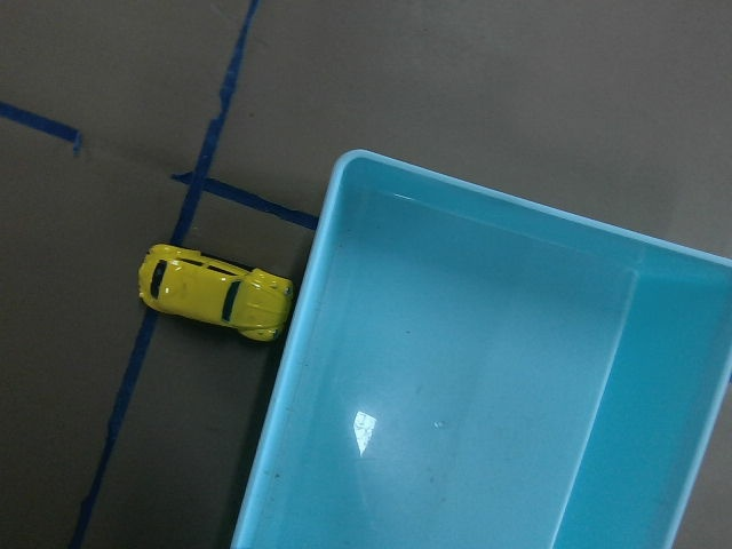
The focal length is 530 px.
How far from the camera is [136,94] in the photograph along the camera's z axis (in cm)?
37.6

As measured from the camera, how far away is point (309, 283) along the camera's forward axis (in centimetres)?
30.2

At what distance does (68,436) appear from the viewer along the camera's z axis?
39.4cm

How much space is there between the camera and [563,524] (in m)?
0.403

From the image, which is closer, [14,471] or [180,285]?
[180,285]

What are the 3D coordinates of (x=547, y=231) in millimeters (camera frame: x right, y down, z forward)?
(128, -29, 378)

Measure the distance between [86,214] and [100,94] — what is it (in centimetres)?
8.6

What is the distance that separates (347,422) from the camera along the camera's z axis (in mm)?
397

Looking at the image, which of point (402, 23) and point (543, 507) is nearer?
point (402, 23)

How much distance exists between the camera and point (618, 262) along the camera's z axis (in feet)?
1.284

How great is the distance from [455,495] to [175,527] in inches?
8.45

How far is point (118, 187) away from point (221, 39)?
0.422 ft

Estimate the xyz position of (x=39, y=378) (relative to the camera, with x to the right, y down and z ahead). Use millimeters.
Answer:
(-243, 78, 390)

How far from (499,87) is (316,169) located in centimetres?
14.5

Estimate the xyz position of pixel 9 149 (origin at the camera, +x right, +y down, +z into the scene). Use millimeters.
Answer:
(-256, -88, 376)

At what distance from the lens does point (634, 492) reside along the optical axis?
1.121ft

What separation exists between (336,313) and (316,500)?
0.143m

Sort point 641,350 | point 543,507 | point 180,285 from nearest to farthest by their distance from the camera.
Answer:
point 180,285
point 641,350
point 543,507

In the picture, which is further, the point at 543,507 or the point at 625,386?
the point at 543,507

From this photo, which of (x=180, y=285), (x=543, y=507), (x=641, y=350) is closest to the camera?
(x=180, y=285)

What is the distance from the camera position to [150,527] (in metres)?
0.401

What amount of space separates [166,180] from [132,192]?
0.026 meters

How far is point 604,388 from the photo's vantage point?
0.397 metres
